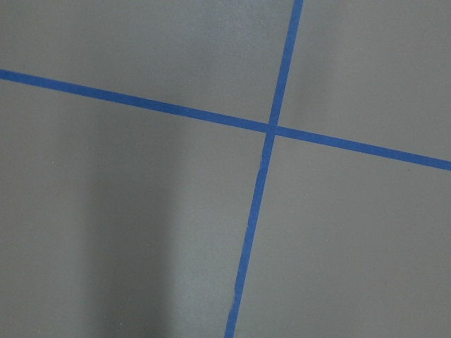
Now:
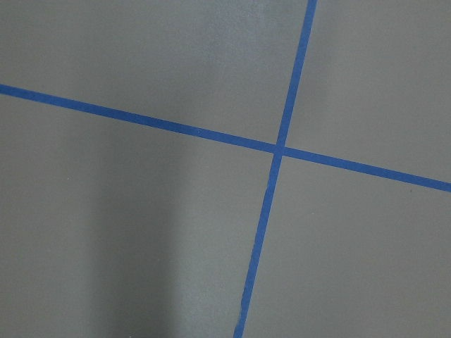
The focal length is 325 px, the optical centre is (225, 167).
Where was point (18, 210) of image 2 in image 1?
[4, 195]
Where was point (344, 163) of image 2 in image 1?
[339, 142]
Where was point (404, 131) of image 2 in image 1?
[401, 108]
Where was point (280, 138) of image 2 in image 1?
[272, 117]
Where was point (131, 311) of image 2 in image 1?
[122, 297]
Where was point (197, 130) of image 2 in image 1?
[186, 110]
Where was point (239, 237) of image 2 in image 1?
[232, 220]
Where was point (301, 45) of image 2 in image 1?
[292, 20]
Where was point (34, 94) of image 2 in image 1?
[18, 75]
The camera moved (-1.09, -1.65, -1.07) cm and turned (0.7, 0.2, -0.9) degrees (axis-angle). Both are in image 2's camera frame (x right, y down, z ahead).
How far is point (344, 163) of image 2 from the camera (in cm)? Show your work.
Same point in image 1: (339, 142)
Lens distortion: small
Corrected for the turn = (339, 142) rotated by (-0.7, -0.2, 0.9) degrees = (338, 148)
Disparity in y = 148 − 163 = -15 px
Pixels from centre = 148 − 167 = -19 px
Depth = (focal length × move down − pixels from centre × move ahead) / disparity = (325 × (-1.65) − (-19) × (-1.07)) / (-15) = (-536.25 − 20.33) / (-15) = -556.58 / (-15) = 37.1 cm
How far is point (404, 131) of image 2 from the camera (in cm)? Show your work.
Same point in image 1: (401, 108)
Lens distortion: small
Corrected for the turn = (401, 108) rotated by (-0.7, -0.2, 0.9) degrees = (400, 115)
Disparity in y = 115 − 131 = -16 px
Pixels from centre = 115 − 167 = -52 px
Depth = (focal length × move down − pixels from centre × move ahead) / disparity = (325 × (-1.65) − (-52) × (-1.07)) / (-16) = (-536.25 − 55.64) / (-16) = -591.89 / (-16) = 37.0 cm
